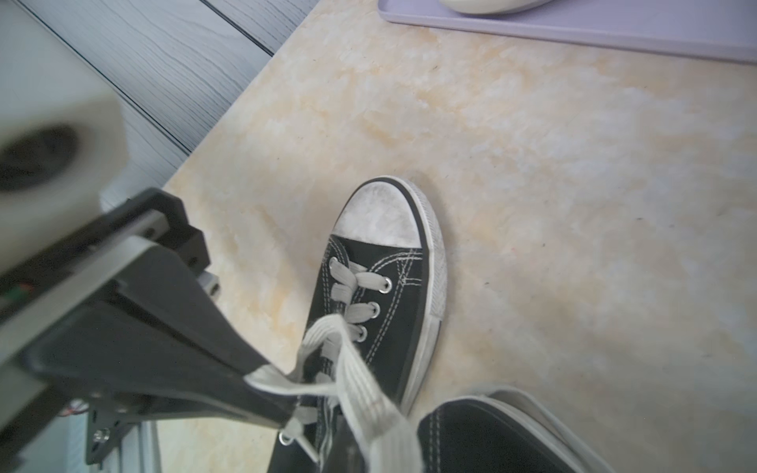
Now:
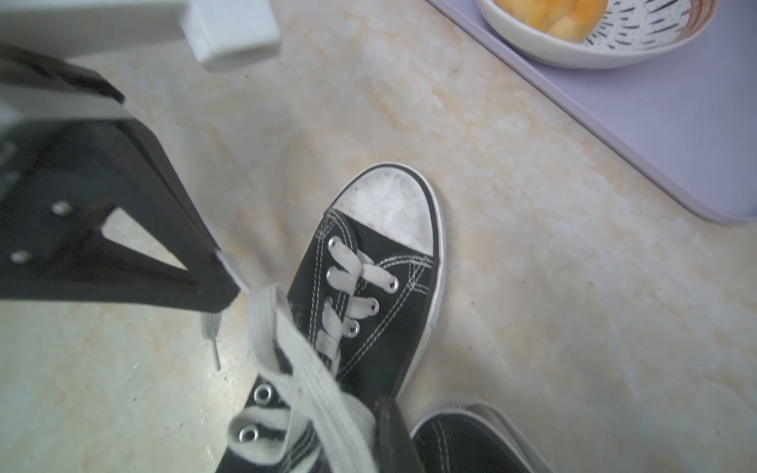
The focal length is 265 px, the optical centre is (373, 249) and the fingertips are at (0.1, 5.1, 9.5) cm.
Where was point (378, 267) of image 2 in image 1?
[370, 273]
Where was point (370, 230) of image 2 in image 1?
[359, 242]
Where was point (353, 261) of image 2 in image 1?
[346, 274]
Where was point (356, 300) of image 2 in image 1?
[357, 307]
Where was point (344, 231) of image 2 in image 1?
[337, 250]
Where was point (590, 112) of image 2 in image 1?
[590, 29]
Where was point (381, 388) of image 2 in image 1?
[389, 385]
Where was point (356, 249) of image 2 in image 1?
[348, 262]
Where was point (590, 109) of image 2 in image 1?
[589, 26]
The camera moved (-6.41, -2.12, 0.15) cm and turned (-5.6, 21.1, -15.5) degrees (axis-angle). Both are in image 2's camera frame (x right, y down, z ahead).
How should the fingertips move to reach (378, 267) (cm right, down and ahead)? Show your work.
Same point in image 1: (370, 273)
Lens distortion: small
With the camera's turn undone = (370, 273) rotated by (5.6, -21.1, 15.5) degrees = (265, 232)
Parallax in x = 265 − 378 = -113 px
Pixels from centre = 265 − 373 = -108 px
Depth = (focal length × move right − pixels from centre × move ahead) / parallax = (265 × (-6.41) − (-108) × 0.15) / (-113) = (-1698.65 − (-16.2)) / (-113) = -1682.45 / (-113) = 14.9 cm
Right of the camera = (x − centre x) × depth / focal length = (378 − 373) × 14.9 / 265 = 0.3 cm
Down from the camera = (y − centre y) × depth / focal length = (267 − 249) × 14.9 / 265 = 1.0 cm
Offset = (right, down, depth) − fingertips = (0.3, 1.0, 14.9) − (0.1, 5.1, 9.5) = (0.2, -4.1, 5.4) cm
If I closed now, would that point be between the fingertips? no
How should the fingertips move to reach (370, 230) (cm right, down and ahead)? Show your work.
Same point in image 1: (359, 242)
Lens distortion: small
With the camera's turn undone = (359, 242) rotated by (5.6, -21.1, 15.5) degrees = (261, 196)
Parallax in x = 261 − 370 = -109 px
Pixels from centre = 261 − 373 = -112 px
Depth = (focal length × move right − pixels from centre × move ahead) / parallax = (265 × (-6.41) − (-112) × 0.15) / (-109) = (-1698.65 − (-16.8)) / (-109) = -1681.85 / (-109) = 15.4 cm
Right of the camera = (x − centre x) × depth / focal length = (370 − 373) × 15.4 / 265 = -0.2 cm
Down from the camera = (y − centre y) × depth / focal length = (230 − 249) × 15.4 / 265 = -1.1 cm
Offset = (right, down, depth) − fingertips = (-0.2, -1.1, 15.4) − (0.1, 5.1, 9.5) = (-0.3, -6.2, 5.9) cm
If I closed now, would that point be between the fingertips? no
